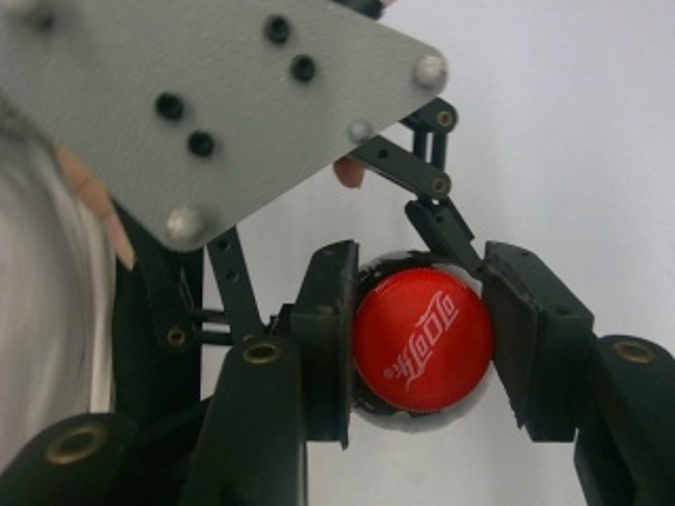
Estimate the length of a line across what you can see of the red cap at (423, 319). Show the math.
Real size ≈ 2.8 cm
Endpoints: (423, 270), (423, 412)
Size in the image = 412 − 270 = 142 px
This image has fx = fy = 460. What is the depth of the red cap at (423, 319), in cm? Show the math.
Distance from the camera = focal length × real size / size in the image = 460 × 2.8 / 142 = 9.1 cm
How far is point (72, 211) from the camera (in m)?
0.320
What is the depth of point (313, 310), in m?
0.075
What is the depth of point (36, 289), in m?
0.282
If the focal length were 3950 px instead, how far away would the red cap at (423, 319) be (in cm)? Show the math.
Distance from the camera = focal length × real size / size in the image = 3950 × 2.8 / 142 = 77.9 cm
